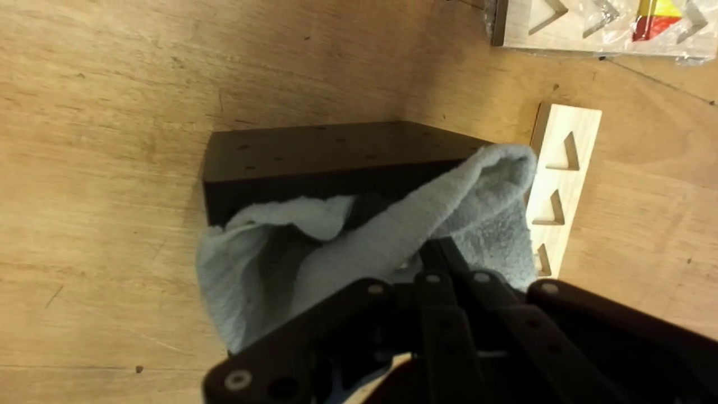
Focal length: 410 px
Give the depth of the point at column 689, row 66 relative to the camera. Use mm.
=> 358 mm
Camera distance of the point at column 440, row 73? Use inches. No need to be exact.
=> 12 in
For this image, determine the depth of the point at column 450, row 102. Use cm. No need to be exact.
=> 31 cm
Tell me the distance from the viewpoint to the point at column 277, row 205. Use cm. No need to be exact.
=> 15 cm
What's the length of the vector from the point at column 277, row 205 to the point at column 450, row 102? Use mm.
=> 201 mm
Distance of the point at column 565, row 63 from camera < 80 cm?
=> yes
